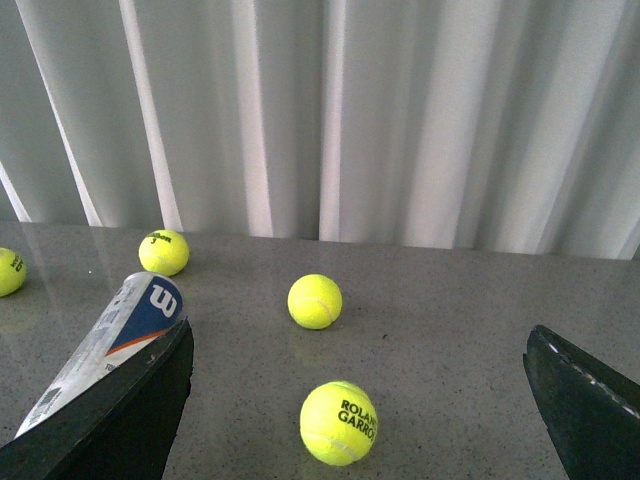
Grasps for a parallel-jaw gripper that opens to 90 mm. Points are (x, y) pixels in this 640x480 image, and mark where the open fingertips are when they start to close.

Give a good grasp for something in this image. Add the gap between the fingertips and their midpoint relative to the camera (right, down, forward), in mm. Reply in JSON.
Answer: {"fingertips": [[281, 307], [349, 304]], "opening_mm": 84, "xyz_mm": [-6, 75, 494]}

